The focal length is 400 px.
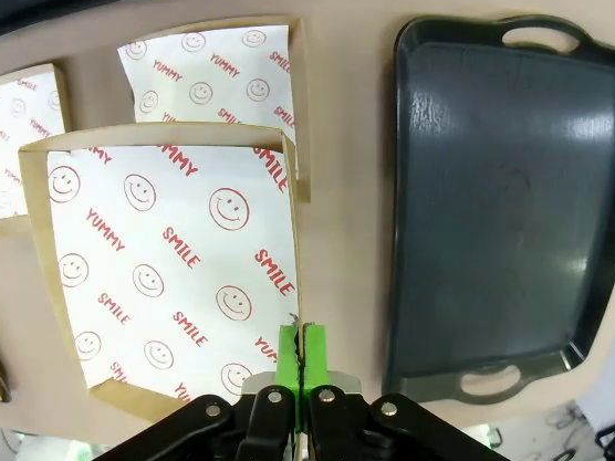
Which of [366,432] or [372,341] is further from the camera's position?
[372,341]

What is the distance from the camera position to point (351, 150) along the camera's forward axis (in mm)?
326

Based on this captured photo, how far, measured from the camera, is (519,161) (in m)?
0.33

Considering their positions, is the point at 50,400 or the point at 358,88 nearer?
the point at 358,88

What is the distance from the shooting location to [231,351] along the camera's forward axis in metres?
0.15

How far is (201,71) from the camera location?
11.18 inches

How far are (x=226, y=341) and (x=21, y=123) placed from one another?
0.965ft

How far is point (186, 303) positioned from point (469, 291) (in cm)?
32.0

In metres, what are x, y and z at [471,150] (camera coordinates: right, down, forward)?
(0.143, -0.070, 0.327)

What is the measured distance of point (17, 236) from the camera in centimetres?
33.1

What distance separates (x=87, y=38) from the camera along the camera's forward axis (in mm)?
270

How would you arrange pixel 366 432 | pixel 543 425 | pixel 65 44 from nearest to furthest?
pixel 366 432
pixel 65 44
pixel 543 425

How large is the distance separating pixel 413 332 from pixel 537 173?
0.20 m

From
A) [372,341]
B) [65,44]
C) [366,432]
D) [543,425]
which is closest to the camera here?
[366,432]

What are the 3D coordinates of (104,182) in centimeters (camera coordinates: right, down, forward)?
(-7.4, -1.8, 13.4)

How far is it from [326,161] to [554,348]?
383 mm

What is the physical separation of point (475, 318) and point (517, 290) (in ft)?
0.18

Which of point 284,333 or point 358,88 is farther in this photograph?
point 358,88

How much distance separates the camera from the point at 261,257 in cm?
14.0

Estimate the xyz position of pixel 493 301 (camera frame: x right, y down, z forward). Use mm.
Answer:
(199, 74, 393)

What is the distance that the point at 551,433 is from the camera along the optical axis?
195.3 cm

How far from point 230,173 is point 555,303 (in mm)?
431

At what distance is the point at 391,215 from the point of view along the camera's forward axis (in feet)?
1.15
